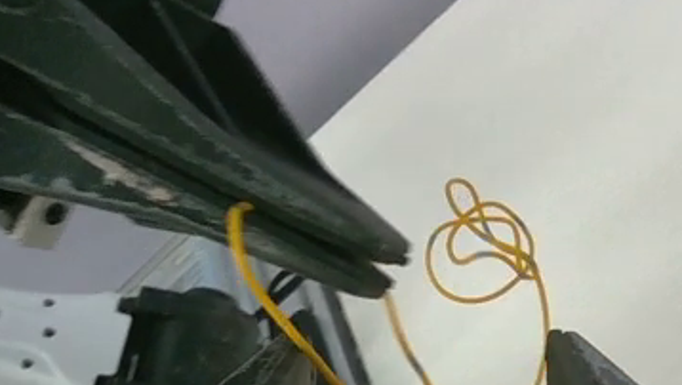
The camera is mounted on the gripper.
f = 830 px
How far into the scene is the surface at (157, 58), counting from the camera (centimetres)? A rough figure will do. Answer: approx. 17 centimetres
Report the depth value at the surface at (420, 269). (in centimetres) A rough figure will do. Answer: approx. 55 centimetres
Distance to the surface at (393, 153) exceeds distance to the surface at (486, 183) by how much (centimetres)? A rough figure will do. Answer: approx. 9 centimetres
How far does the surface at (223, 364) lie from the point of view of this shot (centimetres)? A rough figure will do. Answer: approx. 44 centimetres
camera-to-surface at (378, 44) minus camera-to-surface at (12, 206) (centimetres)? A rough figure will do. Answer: approx. 54 centimetres
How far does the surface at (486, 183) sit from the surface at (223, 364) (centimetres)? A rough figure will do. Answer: approx. 21 centimetres
